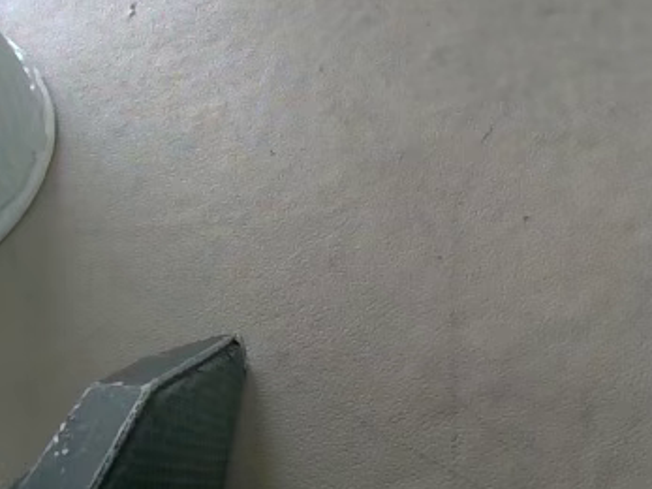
Please identify which of the point at column 575, row 14 and the point at column 480, row 377 is nearest the camera. Answer: The point at column 480, row 377.
How far is the point at column 498, row 386 away from the point at column 450, row 425? Answer: Roughly 9 millimeters.
what depth is the point at column 450, row 425 at Answer: Roughly 99 millimeters.
From the camera, how far is the point at column 498, row 386? Answer: Roughly 101 millimeters.
Along the viewing direction, how far away is the point at column 267, row 488? Answer: Roughly 97 millimeters.
So how far away from us is the point at column 496, row 194 in this picture? Answer: Roughly 120 millimeters.
Tell me the distance from the camera to the point at column 557, row 343. Answer: Roughly 104 millimeters.
